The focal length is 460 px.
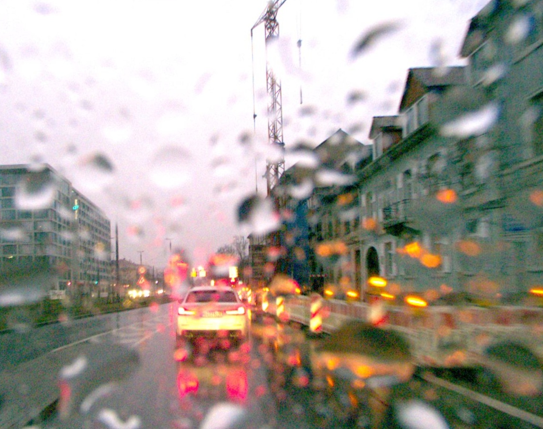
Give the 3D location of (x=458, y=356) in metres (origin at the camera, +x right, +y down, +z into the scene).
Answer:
(3.01, 2.38, 8.09)

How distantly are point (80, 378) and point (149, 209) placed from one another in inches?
1092

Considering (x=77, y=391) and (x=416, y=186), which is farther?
(x=416, y=186)

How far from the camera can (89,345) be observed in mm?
9272

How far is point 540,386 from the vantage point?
2.04 m

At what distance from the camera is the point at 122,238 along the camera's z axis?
106 ft

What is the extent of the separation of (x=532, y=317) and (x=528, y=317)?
67 millimetres

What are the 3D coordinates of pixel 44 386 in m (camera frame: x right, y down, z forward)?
(-3.06, 2.25, 5.43)

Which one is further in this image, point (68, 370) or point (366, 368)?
point (366, 368)

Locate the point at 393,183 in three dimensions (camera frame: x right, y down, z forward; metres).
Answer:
(6.45, -1.56, 28.35)

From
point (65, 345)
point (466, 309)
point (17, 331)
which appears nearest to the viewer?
point (466, 309)

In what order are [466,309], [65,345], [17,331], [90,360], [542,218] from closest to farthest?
1. [90,360]
2. [466,309]
3. [65,345]
4. [17,331]
5. [542,218]

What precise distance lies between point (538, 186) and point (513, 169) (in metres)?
1.43

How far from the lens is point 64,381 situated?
229 inches

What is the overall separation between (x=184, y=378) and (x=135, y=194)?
24.8 metres

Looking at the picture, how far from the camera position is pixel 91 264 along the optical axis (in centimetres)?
3454

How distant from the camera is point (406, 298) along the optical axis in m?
8.72

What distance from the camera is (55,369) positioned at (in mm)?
6561

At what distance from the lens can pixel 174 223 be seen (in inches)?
1318

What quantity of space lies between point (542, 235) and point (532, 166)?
2.26m

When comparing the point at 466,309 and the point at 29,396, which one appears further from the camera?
the point at 466,309

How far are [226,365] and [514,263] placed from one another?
12.5 meters

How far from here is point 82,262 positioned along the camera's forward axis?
34.0m
